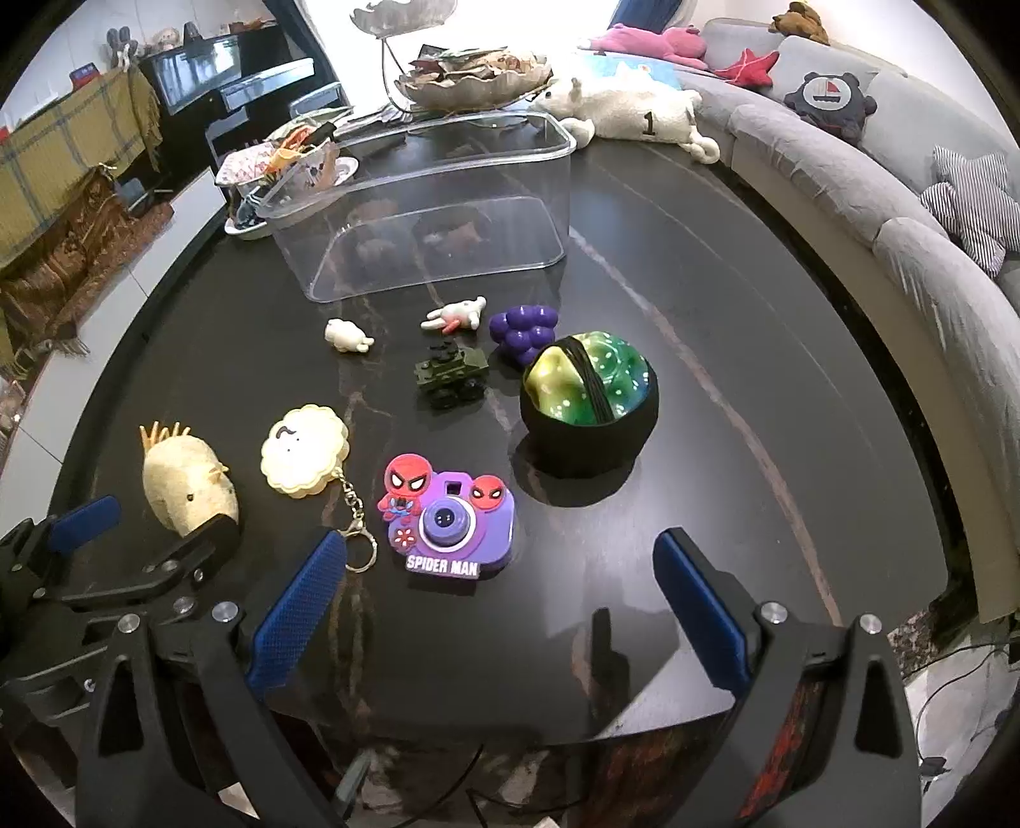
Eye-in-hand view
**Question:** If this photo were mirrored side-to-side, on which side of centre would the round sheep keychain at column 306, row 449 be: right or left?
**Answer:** right

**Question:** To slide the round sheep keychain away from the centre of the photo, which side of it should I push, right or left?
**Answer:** right

